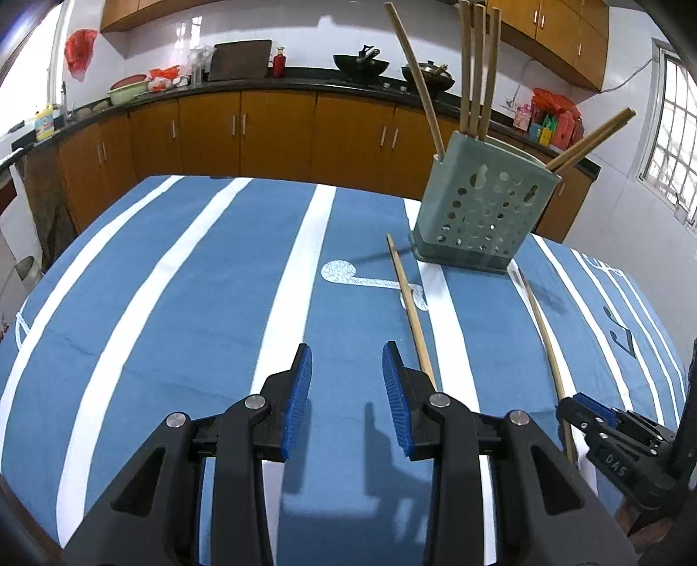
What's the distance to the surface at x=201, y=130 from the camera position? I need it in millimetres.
1100 mm
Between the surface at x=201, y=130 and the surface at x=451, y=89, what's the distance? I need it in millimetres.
1616 mm
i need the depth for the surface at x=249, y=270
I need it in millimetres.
235 mm
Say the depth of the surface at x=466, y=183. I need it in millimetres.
219 mm
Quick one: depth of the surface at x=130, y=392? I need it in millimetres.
128 mm
